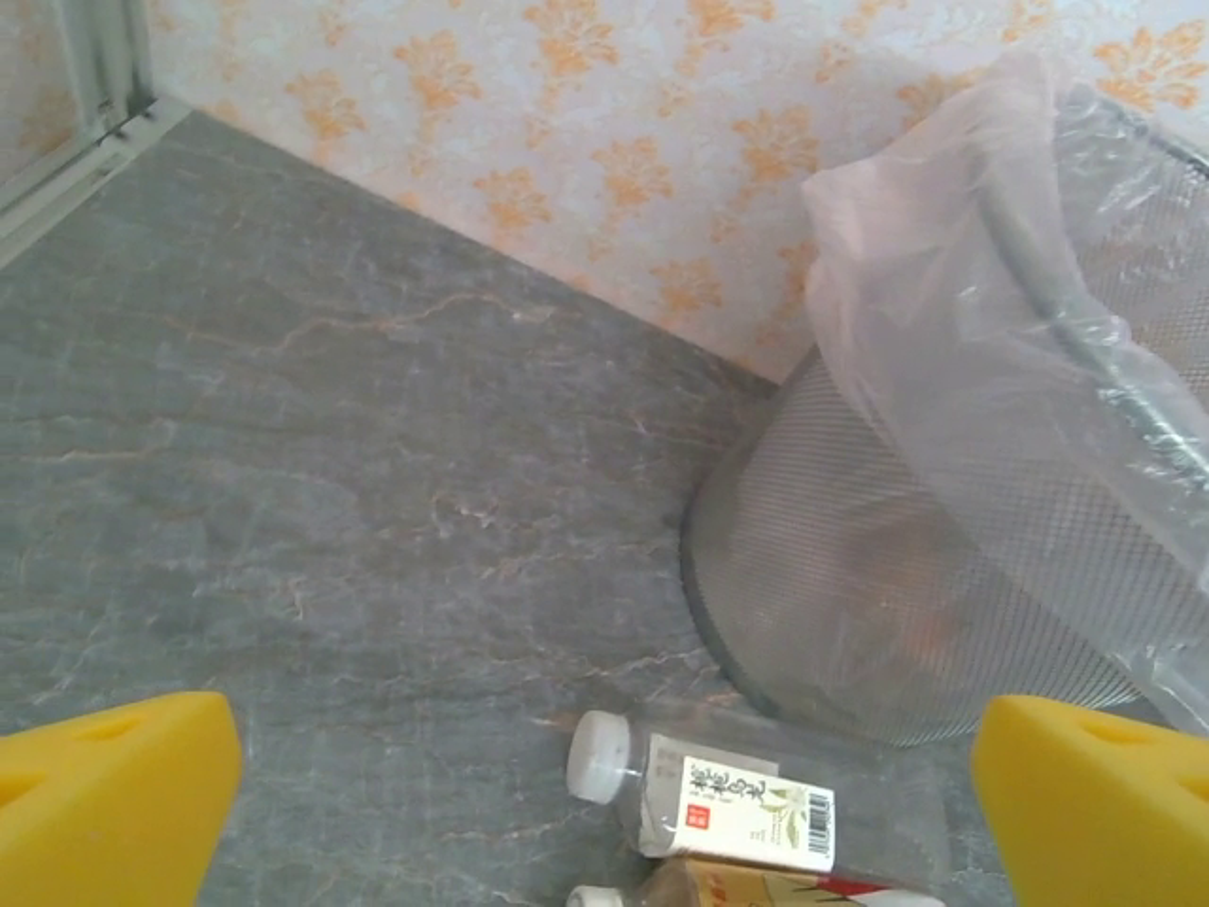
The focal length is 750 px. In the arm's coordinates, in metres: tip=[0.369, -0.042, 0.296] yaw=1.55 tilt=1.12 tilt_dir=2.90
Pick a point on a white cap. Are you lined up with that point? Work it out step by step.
White cap: at (597, 760)
Spot straight below the gripper: (338, 901)
Gap right in the picture ≈ 0.100 m
Gap up in the picture ≈ 0.056 m
Picture right, in the arm's axes = (cos(yaw), sin(yaw)) = (cos(1.55), sin(1.55)) = (0.021, 1.000)
Picture up, in the arm's axes = (-sin(yaw), cos(yaw)) = (-1.000, 0.021)
Move = gap right × picture right + gap up × picture up = 0.100 × (0.021, 1.000) + 0.056 × (-1.000, 0.021) = (-0.054, 0.101) m
New position = tip + move = (0.369, -0.042) + (-0.054, 0.101) = (0.315, 0.059) m
Length of the move = √((-0.054)² + 0.101²) = 0.115 m
Lined up (within 0.02 m)? 0.115 ≥ 0.02, so no
